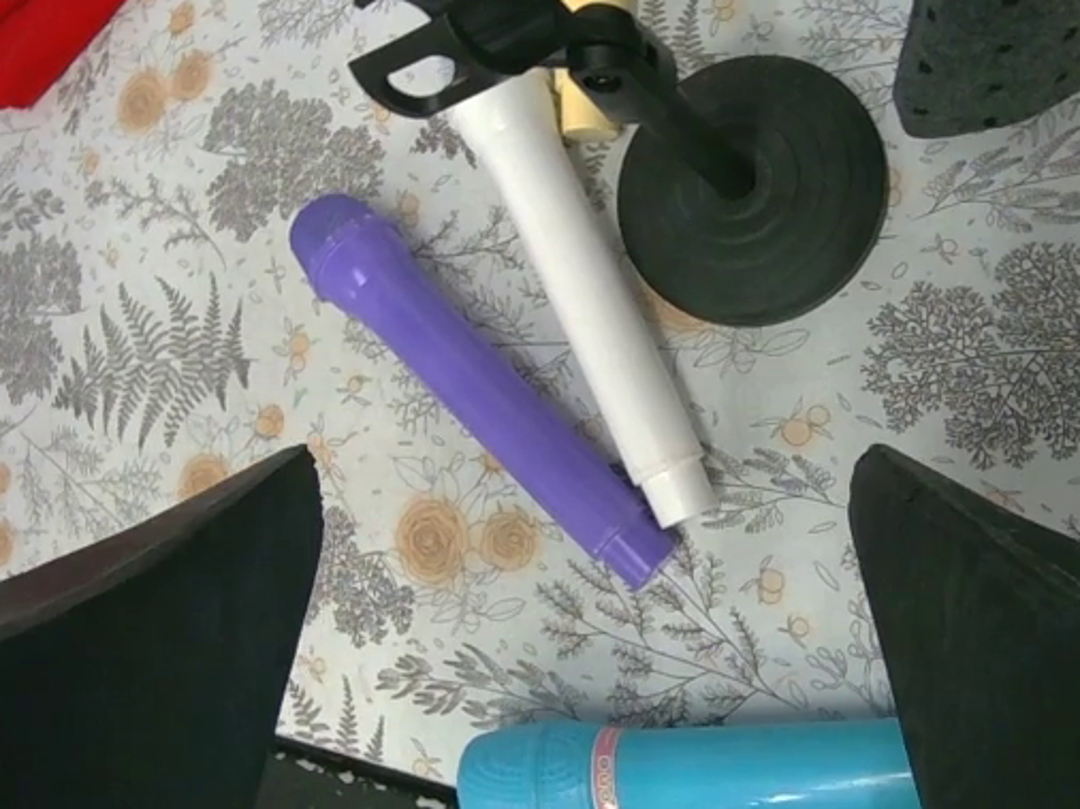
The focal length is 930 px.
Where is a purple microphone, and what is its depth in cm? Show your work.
Pixel: (351, 250)
Edge pixels: (303, 208), (658, 563)
Apparent size = sqrt((658 - 303)^2 + (563 - 208)^2) = 502 px
True size: about 22.9 cm
Distance = focal length * true size / apparent size = 930 * 22.9 / 502 = 42.4 cm
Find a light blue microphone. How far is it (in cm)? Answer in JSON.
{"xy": [558, 782], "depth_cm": 35.2}
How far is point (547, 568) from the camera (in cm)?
40.9
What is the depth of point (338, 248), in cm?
41.7
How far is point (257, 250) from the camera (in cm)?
49.9
